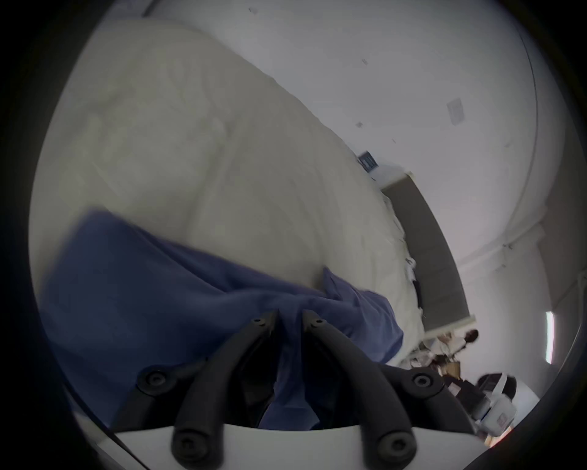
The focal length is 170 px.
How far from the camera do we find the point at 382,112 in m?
0.848

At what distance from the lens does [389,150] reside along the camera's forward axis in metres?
1.089

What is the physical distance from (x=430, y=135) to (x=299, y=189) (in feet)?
4.676

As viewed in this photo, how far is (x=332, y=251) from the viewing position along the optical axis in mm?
258

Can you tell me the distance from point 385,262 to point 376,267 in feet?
0.407

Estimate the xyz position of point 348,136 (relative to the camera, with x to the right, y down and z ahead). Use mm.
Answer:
(376, -675, 1025)

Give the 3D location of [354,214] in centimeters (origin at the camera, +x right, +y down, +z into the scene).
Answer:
(15.1, -5.2, 41.6)

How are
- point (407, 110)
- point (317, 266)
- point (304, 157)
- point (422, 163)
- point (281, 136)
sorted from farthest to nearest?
point (422, 163)
point (407, 110)
point (304, 157)
point (281, 136)
point (317, 266)

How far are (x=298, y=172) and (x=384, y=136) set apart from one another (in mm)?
1132

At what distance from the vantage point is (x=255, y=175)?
0.196 m

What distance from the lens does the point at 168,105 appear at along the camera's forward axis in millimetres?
126

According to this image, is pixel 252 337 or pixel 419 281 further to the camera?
pixel 419 281

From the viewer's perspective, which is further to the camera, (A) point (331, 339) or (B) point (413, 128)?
(B) point (413, 128)

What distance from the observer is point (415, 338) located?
55.4 centimetres

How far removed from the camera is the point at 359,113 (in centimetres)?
88.1

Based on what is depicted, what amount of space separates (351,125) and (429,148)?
28.38 inches

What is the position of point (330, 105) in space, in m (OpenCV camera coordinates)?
(0.220, -0.784, 0.845)

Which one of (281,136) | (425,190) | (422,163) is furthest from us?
(425,190)

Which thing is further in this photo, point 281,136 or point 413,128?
point 413,128

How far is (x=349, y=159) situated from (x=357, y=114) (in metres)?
0.460

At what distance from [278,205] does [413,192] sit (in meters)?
1.305

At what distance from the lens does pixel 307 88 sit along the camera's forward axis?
29.84 inches

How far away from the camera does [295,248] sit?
0.655ft
